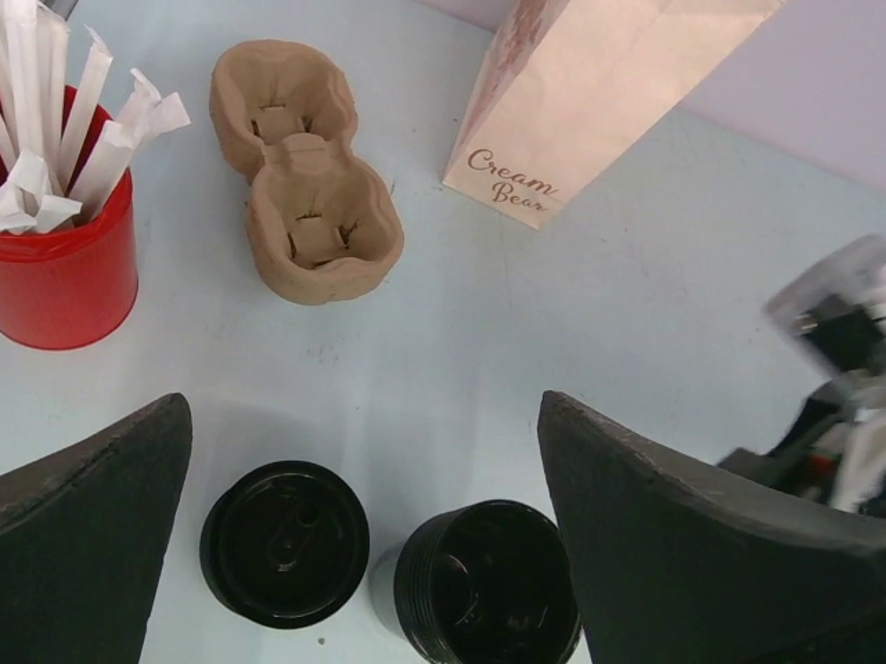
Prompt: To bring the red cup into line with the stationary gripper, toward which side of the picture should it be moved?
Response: right

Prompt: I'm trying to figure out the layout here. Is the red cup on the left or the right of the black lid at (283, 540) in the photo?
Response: left

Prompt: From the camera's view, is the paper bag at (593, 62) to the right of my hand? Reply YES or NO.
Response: YES

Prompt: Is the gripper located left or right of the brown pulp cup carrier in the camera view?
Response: right

